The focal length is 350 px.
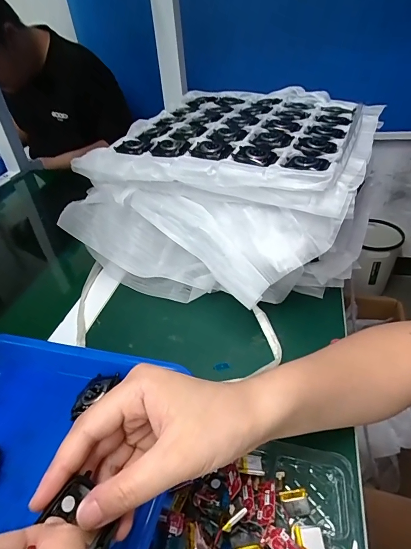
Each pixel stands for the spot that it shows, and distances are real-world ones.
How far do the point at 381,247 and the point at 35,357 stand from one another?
107.0 centimetres

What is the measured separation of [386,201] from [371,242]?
16.3 cm

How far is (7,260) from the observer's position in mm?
1608

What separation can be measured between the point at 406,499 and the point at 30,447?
66.1 cm

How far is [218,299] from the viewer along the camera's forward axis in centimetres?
43.2

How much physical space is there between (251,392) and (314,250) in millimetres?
191

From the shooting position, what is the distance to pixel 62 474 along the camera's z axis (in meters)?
0.181

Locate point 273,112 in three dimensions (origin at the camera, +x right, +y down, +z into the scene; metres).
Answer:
(0.094, -0.224, 0.483)

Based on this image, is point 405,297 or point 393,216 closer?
point 393,216

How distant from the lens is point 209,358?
1.222 feet

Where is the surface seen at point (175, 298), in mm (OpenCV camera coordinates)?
(-38, 30, 442)

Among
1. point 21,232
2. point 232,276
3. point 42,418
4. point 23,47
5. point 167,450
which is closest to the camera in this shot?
point 167,450

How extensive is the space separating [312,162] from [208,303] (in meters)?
0.199

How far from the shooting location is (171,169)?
0.394 meters

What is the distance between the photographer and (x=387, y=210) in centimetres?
112.3

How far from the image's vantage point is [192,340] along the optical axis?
1.282ft

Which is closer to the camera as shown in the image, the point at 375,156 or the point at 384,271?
the point at 375,156

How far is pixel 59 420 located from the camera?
0.994 ft

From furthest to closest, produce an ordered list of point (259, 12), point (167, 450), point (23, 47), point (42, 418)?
1. point (23, 47)
2. point (259, 12)
3. point (42, 418)
4. point (167, 450)

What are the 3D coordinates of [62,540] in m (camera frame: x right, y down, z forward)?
(-0.059, 0.110, 0.144)

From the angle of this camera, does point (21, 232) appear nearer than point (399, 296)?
Yes

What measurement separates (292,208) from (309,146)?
0.084 m

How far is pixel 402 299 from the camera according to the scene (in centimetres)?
130.9
